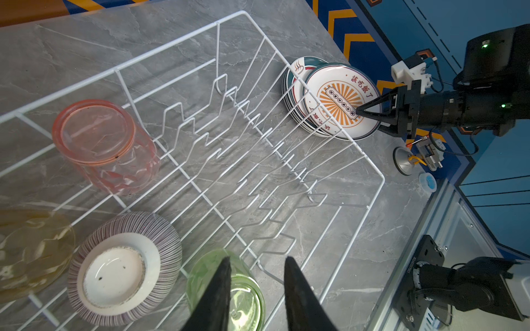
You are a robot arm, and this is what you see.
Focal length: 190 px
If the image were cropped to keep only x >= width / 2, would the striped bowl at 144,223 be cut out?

yes

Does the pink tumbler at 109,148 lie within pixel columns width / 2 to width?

no

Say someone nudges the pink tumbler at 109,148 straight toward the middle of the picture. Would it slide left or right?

right

